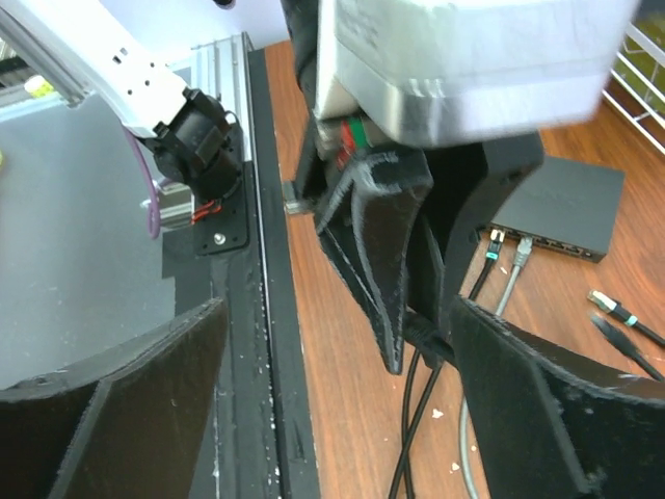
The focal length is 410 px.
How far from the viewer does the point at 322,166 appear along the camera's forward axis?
157mm

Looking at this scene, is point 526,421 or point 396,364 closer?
point 526,421

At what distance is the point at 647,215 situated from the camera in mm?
423

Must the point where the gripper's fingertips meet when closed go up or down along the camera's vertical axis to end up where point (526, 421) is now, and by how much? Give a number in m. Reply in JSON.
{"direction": "down", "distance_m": 0.018}

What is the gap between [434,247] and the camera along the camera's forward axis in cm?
16.2

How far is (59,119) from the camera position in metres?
0.673

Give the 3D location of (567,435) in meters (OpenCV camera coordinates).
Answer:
(0.041, 0.032, 0.072)

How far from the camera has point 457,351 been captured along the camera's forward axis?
14.1cm

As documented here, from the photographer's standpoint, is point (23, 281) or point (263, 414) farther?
point (23, 281)

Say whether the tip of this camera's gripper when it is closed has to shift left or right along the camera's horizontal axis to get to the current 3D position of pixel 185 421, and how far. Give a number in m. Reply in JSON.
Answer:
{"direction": "left", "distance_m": 0.041}

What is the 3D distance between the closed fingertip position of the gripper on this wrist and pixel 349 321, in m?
0.296

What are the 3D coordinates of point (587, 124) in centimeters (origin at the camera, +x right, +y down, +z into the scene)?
(29.3, -15.6, 48.0)

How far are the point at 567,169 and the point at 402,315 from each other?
360mm

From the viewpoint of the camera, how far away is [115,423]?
0.251 feet

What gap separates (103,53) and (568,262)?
18.98 inches

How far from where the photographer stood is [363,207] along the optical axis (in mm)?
121

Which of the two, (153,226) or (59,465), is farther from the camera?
(153,226)

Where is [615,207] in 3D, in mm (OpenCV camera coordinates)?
(277, -49, 408)

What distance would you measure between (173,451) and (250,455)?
33.7cm

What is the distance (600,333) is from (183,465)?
1.319 ft

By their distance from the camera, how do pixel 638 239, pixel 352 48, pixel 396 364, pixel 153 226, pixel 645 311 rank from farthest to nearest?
pixel 153 226 → pixel 638 239 → pixel 645 311 → pixel 396 364 → pixel 352 48

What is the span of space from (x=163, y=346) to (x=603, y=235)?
1.407 ft

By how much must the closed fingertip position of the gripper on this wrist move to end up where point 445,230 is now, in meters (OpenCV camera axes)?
(0.041, -0.028, 0.005)

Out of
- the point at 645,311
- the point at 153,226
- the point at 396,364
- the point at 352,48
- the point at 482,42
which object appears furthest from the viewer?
the point at 153,226

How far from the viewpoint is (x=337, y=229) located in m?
0.182

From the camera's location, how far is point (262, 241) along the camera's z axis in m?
0.505

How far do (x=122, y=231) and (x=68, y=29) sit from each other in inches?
10.83
